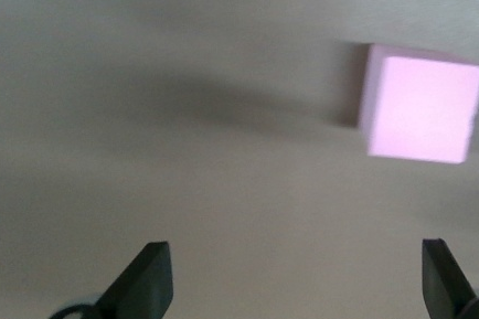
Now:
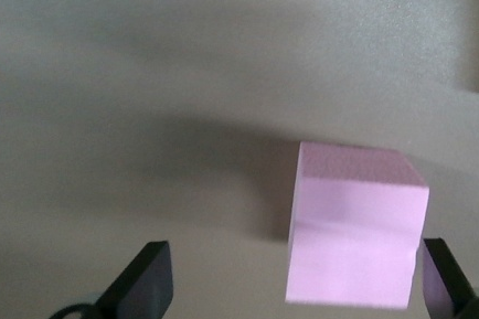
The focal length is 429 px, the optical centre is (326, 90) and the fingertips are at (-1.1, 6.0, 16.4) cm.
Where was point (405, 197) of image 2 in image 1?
[465, 73]
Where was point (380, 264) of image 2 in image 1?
[444, 128]
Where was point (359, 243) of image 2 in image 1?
[428, 110]
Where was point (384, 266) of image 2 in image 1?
[447, 129]
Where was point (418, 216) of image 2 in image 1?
[475, 90]
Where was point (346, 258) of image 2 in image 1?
[417, 123]
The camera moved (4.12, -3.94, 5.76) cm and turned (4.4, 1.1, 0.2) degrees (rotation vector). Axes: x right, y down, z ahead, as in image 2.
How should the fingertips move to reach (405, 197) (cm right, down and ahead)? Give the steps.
Same point in image 1: (465, 73)
Lens distortion: small
Without the rotation = (465, 73) rotated by (-4.4, -1.1, -0.2) degrees = (456, 105)
Parallax in y = 105 − 197 = -92 px
Pixels from centre = 105 − 90 = 15 px
Depth = (focal length × move down − pixels from centre × move ahead) / parallax = (429 × (-3.94) − 15 × 5.76) / (-92) = (-1690.26 − 86.4) / (-92) = -1776.66 / (-92) = 19.3 cm
Right of the camera = (x − centre x) × depth / focal length = (405 − 326) × 19.3 / 429 = 3.6 cm
Down from the camera = (y − centre y) × depth / focal length = (197 − 90) × 19.3 / 429 = 4.8 cm
Offset = (right, down, depth) − fingertips = (3.6, 4.8, 19.3) − (-1.1, 6.0, 16.4) = (4.7, -1.2, 2.9) cm
Is that point where the fingertips would close? no
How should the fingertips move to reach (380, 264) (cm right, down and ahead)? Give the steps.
Same point in image 1: (444, 128)
Lens distortion: small
Without the rotation = (444, 128) rotated by (-4.4, -1.1, -0.2) degrees = (436, 161)
Parallax in y = 161 − 264 = -103 px
Pixels from centre = 161 − 90 = 71 px
Depth = (focal length × move down − pixels from centre × move ahead) / parallax = (429 × (-3.94) − 71 × 5.76) / (-103) = (-1690.26 − 408.96) / (-103) = -2099.22 / (-103) = 20.4 cm
Right of the camera = (x − centre x) × depth / focal length = (380 − 326) × 20.4 / 429 = 2.6 cm
Down from the camera = (y − centre y) × depth / focal length = (264 − 90) × 20.4 / 429 = 8.3 cm
Offset = (right, down, depth) − fingertips = (2.6, 8.3, 20.4) − (-1.1, 6.0, 16.4) = (3.7, 2.3, 4.0) cm
Is that point where the fingertips would close? no
